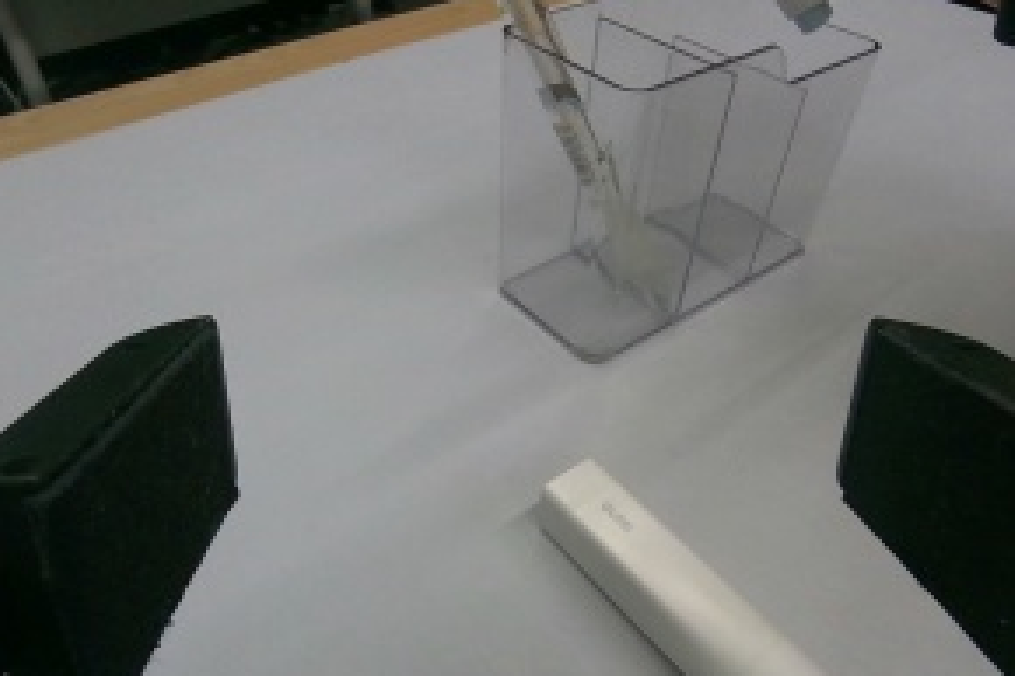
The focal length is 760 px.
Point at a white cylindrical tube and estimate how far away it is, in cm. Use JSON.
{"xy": [754, 674], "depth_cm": 17.4}
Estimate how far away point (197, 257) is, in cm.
32.4
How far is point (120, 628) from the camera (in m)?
0.074
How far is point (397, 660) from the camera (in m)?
0.199
